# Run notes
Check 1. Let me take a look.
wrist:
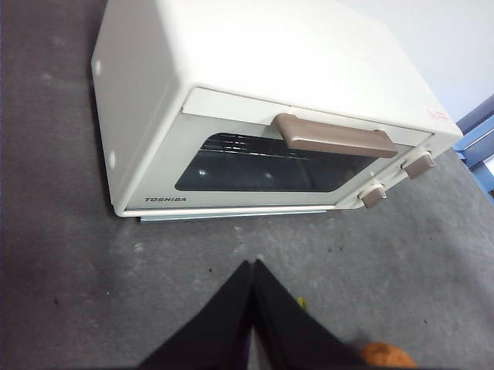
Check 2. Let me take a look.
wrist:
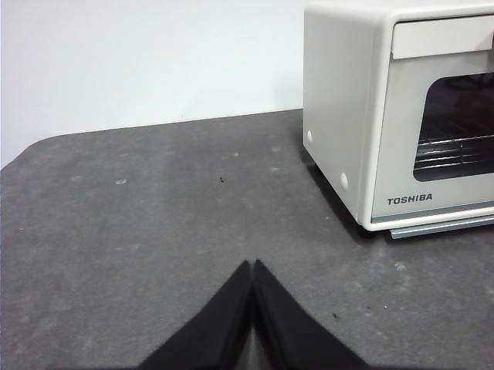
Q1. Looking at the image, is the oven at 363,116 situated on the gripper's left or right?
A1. right

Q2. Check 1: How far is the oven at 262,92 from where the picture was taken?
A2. 24.0cm

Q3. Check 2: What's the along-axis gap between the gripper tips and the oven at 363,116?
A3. 17.9cm

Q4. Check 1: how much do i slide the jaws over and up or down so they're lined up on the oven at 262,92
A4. right by 0.6cm, up by 4.6cm

